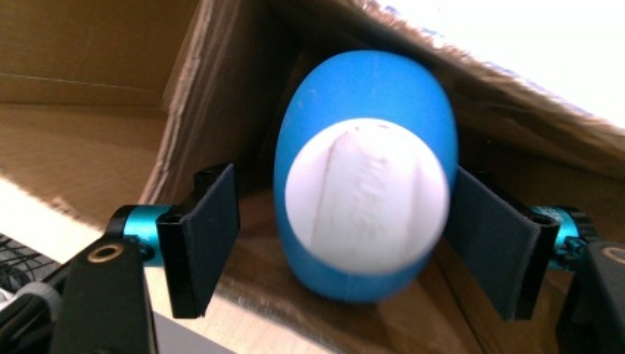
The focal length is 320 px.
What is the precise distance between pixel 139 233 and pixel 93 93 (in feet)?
0.536

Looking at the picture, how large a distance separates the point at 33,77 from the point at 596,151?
0.232 metres

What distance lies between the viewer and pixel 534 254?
6.8cm

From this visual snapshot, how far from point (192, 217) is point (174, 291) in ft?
0.057

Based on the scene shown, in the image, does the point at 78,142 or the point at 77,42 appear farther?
the point at 77,42

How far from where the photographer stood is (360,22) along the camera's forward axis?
0.089 metres

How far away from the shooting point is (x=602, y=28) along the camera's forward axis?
0.706ft

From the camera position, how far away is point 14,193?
0.327 m

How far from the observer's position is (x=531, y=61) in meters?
0.225

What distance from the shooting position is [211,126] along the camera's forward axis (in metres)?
0.131

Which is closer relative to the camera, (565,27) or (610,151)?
(610,151)

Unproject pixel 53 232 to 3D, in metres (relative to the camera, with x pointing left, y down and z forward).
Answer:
(0.273, 0.058, 0.334)

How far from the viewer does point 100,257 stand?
6.2cm

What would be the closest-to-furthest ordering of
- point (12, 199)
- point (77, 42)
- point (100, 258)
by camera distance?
point (100, 258) → point (77, 42) → point (12, 199)

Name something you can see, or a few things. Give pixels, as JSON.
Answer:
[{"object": "white cap", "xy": [366, 195]}]

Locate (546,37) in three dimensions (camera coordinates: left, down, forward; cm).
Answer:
(-16.2, -9.7, 22.1)

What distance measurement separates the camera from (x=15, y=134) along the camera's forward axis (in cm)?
12.8

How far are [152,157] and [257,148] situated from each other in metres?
0.086
